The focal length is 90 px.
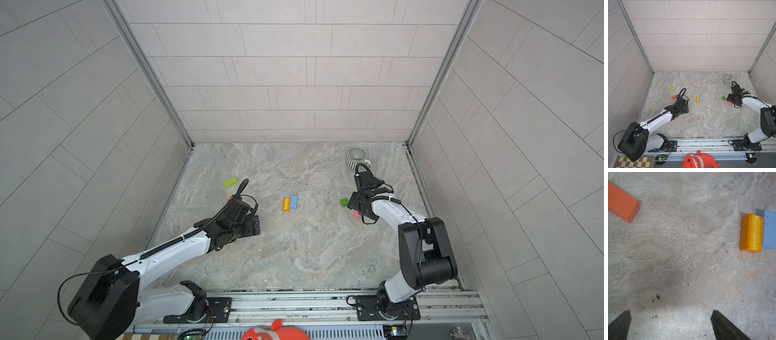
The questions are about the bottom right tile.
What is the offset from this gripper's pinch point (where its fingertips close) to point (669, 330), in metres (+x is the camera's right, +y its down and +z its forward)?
(-0.012, 0.047, 0.041)

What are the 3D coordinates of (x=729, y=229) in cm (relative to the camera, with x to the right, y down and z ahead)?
(6.3, -4.2, 18.7)

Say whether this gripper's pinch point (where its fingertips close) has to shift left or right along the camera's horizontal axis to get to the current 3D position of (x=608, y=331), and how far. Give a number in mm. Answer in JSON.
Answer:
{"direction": "left", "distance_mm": 37}

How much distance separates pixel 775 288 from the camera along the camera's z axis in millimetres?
205

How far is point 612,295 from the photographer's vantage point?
4.26 inches

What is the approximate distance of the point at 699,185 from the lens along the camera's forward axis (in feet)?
0.58

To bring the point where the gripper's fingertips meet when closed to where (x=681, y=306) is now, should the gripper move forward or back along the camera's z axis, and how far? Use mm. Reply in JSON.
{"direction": "forward", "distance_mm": 52}

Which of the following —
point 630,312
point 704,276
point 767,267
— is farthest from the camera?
point 767,267

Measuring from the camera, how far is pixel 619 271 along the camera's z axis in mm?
115

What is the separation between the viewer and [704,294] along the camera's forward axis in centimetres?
15.6

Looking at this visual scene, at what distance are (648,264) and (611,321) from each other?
0.09 meters

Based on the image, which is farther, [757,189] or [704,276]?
[757,189]

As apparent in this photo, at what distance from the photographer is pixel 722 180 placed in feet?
0.64

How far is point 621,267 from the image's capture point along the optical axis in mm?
117

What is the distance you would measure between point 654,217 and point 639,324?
0.492 ft

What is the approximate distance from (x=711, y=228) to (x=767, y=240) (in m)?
0.09

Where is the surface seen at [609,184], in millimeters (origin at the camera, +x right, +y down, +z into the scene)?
(-113, -92, 113)

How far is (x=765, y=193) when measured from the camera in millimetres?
225

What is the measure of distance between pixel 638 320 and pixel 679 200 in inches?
7.27

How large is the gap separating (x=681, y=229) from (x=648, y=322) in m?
0.14

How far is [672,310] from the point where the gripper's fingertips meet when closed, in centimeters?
5.2

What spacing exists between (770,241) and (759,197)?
0.279 ft

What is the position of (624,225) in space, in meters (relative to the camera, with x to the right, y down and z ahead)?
(-0.101, -0.044, 0.126)

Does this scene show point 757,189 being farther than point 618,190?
Yes

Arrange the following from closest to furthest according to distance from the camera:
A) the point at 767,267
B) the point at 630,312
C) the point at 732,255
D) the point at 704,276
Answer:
the point at 630,312 → the point at 704,276 → the point at 732,255 → the point at 767,267

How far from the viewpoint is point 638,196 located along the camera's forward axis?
0.14 meters

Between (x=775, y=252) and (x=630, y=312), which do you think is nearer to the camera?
(x=630, y=312)
